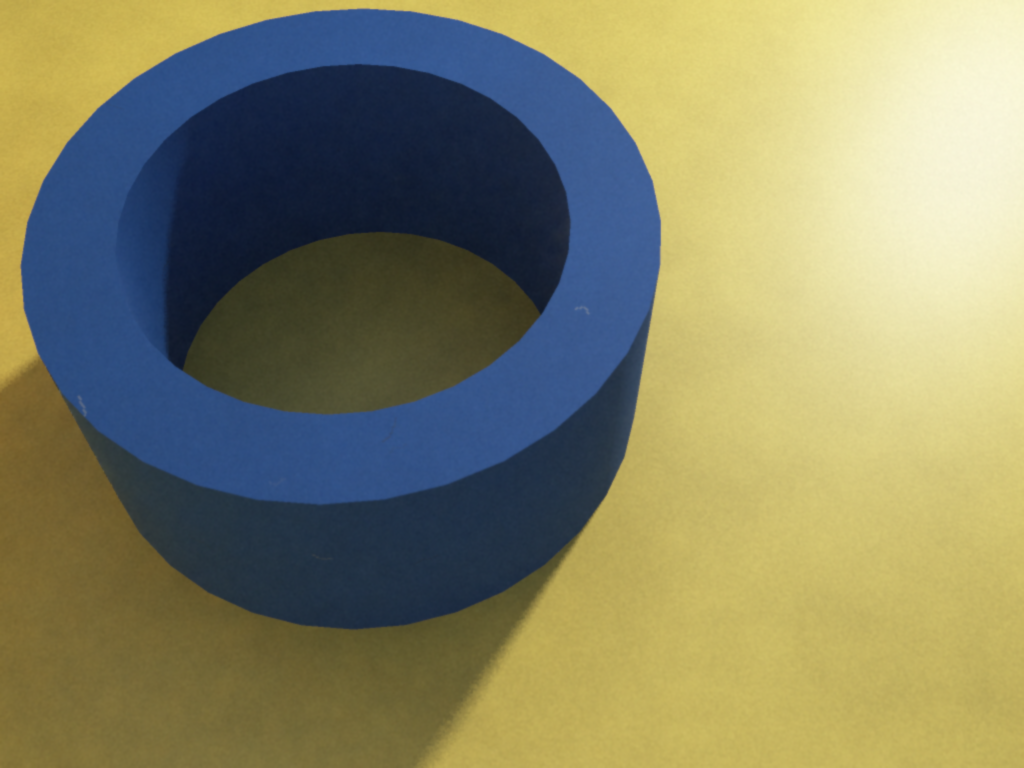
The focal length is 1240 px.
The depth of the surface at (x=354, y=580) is 20 centimeters.
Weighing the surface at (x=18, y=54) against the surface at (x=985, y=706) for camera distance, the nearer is the surface at (x=985, y=706).
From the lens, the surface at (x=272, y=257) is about 26 centimeters away.
